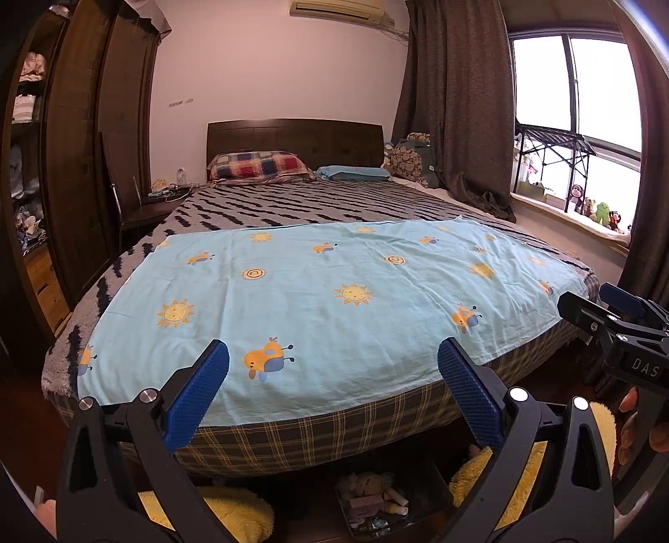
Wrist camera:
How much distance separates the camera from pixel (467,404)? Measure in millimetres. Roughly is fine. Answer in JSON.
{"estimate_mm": 79}

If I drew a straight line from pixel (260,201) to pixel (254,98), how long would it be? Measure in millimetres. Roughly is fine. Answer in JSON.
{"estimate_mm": 1216}

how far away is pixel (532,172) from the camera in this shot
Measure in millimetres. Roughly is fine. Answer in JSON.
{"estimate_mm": 1434}

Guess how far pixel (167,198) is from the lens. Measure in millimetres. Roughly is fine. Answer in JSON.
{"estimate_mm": 1450}

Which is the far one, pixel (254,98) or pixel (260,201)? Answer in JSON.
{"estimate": "pixel (254,98)"}

